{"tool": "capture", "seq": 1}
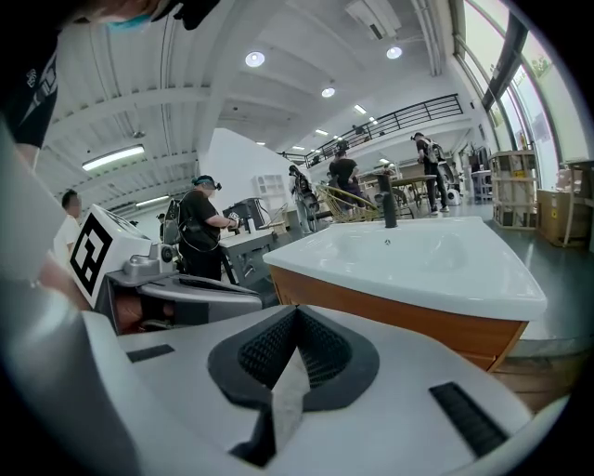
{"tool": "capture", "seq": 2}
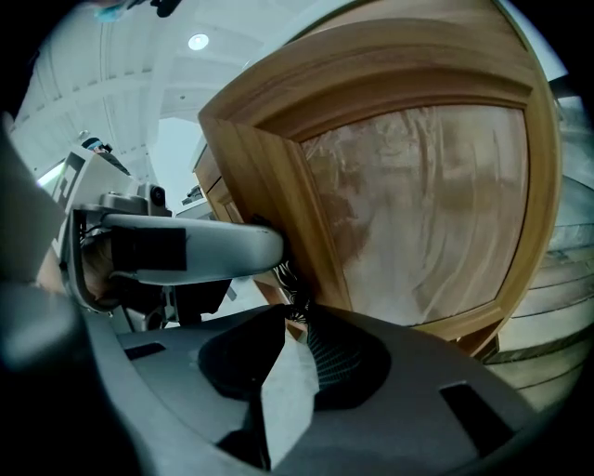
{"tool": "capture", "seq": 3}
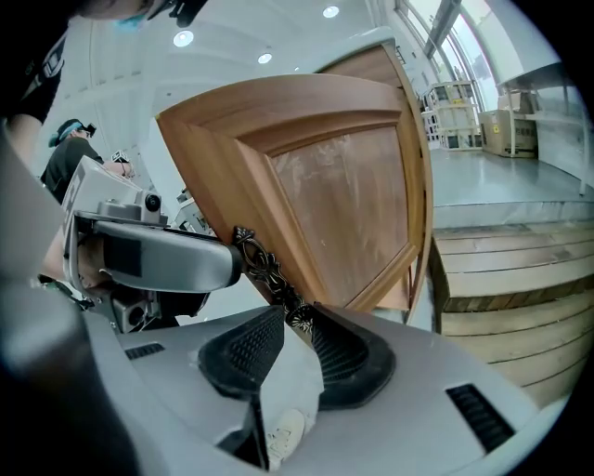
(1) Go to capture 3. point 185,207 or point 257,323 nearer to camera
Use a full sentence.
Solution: Between point 185,207 and point 257,323, the one more in the foreground is point 257,323.
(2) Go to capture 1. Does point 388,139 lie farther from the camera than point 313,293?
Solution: Yes
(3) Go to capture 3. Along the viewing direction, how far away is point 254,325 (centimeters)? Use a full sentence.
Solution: The distance between the lens and point 254,325 is 7.1 cm.
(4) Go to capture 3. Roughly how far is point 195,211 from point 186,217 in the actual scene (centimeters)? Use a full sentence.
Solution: The direct distance between point 195,211 and point 186,217 works out to 7.5 cm.
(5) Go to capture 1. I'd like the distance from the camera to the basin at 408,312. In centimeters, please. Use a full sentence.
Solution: In camera coordinates, the basin at 408,312 has a depth of 15.2 cm.
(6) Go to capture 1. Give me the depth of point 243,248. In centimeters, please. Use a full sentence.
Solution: From the lens, point 243,248 is about 104.3 cm away.
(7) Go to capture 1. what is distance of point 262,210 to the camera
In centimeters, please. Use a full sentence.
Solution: The scene depth at point 262,210 is 295.4 cm.
